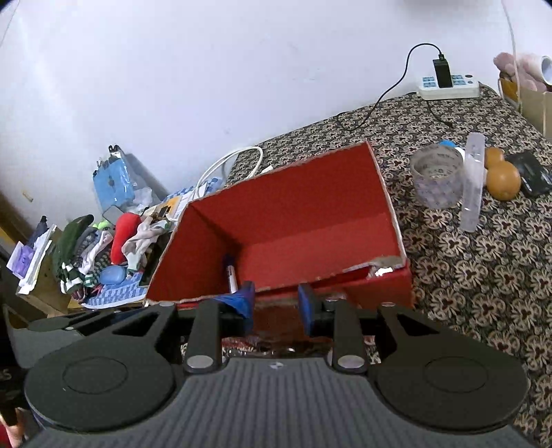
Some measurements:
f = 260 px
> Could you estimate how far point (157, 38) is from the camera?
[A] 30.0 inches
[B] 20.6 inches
B
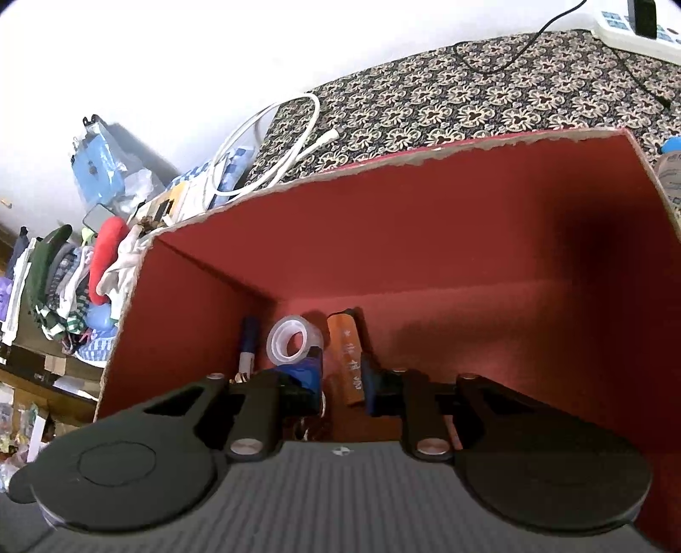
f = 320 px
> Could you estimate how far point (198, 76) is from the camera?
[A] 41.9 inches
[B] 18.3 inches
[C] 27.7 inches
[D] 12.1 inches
B
